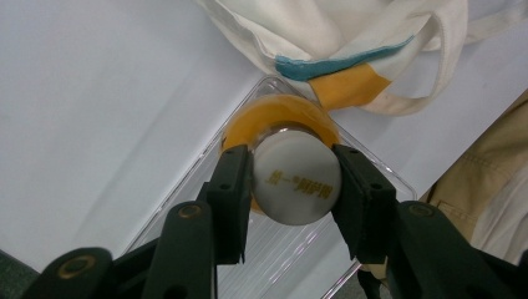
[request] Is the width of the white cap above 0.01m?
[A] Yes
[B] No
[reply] [A] Yes
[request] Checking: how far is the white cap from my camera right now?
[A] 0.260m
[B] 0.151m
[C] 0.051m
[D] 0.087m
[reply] [D] 0.087m
